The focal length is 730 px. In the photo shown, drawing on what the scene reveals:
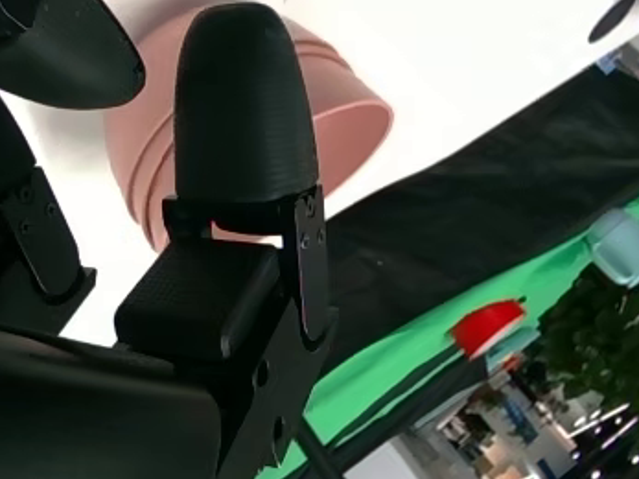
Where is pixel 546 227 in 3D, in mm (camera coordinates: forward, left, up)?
(968, -288, 16)

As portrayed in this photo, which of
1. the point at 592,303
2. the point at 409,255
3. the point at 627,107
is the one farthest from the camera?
the point at 592,303

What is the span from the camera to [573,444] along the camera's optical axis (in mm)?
6600

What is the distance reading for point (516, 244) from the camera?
94.9 cm

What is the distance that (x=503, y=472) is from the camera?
6.48m

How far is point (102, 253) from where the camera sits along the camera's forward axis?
1.464 ft

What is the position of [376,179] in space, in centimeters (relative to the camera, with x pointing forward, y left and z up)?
(66.9, -5.0, 5.5)

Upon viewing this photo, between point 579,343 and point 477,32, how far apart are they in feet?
10.09

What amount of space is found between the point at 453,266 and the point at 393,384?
0.619ft

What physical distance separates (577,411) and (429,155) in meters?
6.50

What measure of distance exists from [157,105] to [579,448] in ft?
22.89

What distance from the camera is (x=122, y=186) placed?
0.34 metres

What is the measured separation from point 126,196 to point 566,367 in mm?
3402

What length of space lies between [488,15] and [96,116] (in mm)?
339

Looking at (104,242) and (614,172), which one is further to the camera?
(614,172)

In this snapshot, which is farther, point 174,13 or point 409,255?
point 409,255

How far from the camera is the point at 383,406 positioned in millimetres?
1094

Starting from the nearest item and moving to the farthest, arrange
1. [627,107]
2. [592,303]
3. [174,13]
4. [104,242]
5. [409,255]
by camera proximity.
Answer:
[174,13], [104,242], [409,255], [627,107], [592,303]

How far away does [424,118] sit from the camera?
2.078 feet

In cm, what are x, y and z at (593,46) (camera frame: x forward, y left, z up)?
(76.8, -27.8, 19.7)

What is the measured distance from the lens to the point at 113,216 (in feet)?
1.38

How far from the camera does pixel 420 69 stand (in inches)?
21.85
